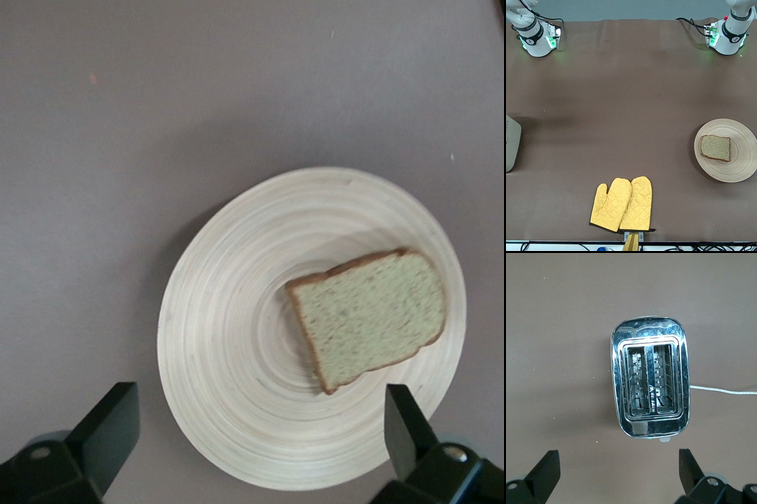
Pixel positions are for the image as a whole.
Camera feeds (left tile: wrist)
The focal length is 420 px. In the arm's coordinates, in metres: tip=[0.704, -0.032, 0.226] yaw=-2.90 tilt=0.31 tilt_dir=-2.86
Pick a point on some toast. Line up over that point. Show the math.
Toast: at (372, 316)
Going straight down, the gripper lands at: (204, 307)
Gap right in the picture ~ 0.157 m
Gap up in the picture ~ -0.021 m
Picture right, in the arm's axes = (cos(yaw), sin(yaw)) = (cos(-2.90), sin(-2.90)) = (-0.971, -0.239)
Picture up, in the arm's axes = (-sin(yaw), cos(yaw)) = (0.239, -0.971)
Move = gap right * picture right + gap up * picture up = 0.157 * (-0.971, -0.239) + (-0.021) * (0.239, -0.971) = (-0.157, -0.017) m
New position = tip + move = (0.704, -0.032) + (-0.157, -0.017) = (0.547, -0.049) m
Distance to move = sqrt((-0.157)**2 + (-0.017)**2) = 0.158 m
Lined up to begin with (within 0.02 m)? 0.158 >= 0.02, so no
